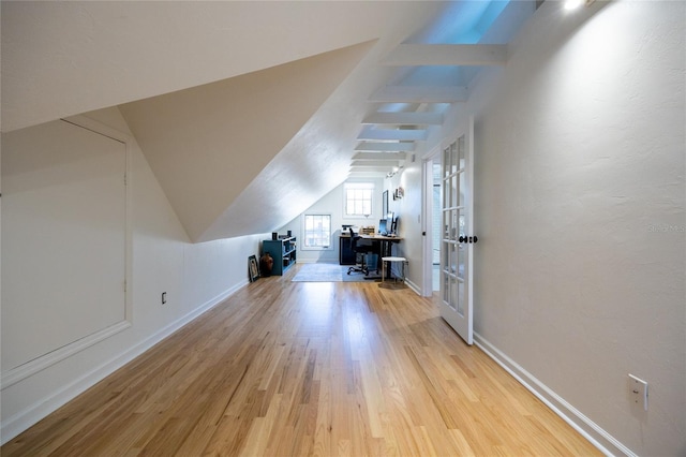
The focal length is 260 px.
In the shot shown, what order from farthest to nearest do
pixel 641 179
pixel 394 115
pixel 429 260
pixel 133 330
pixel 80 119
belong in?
pixel 429 260 → pixel 394 115 → pixel 133 330 → pixel 80 119 → pixel 641 179

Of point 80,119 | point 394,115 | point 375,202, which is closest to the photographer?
point 80,119

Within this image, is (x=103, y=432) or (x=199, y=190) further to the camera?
(x=199, y=190)

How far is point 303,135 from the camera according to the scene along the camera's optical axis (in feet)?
7.42

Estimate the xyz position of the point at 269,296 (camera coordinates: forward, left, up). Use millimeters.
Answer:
(3799, 1055, -978)

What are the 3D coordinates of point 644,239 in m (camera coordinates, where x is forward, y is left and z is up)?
(1.02, -1.16, -0.04)

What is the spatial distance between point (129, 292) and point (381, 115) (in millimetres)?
2923

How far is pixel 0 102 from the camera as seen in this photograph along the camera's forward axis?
0.93 meters

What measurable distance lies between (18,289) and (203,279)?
1.86 metres

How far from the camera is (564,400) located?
1.36m

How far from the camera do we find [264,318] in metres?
2.91

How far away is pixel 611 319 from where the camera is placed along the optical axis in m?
1.14

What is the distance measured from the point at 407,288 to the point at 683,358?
3.46 meters

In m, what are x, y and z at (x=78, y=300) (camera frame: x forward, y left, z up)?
(1.59, 1.59, -0.44)

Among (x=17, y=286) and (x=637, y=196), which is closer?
(x=637, y=196)

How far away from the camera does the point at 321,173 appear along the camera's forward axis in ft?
13.5

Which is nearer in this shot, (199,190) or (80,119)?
(80,119)

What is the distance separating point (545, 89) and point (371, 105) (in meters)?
1.58

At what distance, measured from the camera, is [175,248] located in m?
2.55

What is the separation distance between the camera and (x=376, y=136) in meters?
3.65

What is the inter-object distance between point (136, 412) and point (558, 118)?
2774 millimetres

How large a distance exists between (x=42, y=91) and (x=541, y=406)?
2686 millimetres

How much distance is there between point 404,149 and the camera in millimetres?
4320
